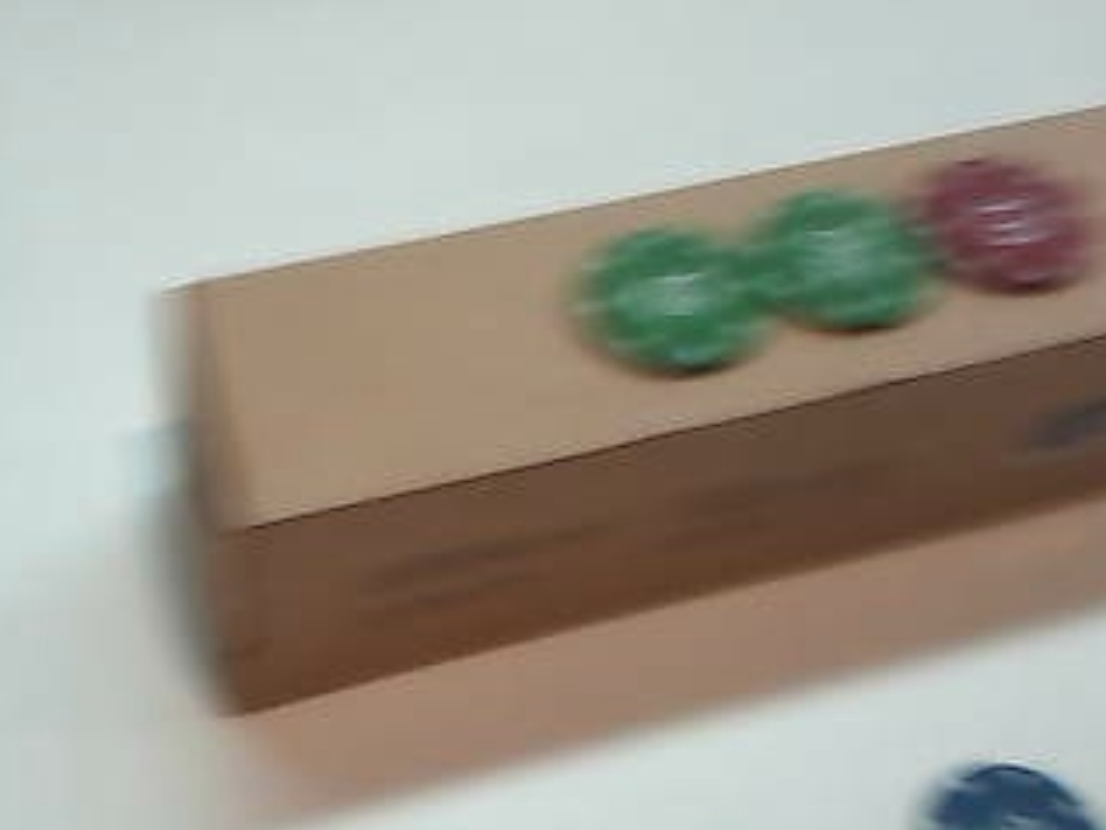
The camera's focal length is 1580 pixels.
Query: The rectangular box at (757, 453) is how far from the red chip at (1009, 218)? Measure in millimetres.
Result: 80 mm
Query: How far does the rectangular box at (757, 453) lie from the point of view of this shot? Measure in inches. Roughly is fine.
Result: 13 in
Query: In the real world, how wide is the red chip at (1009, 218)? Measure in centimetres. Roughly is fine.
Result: 4 cm
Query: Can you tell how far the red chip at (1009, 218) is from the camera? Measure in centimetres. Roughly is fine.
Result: 34 cm
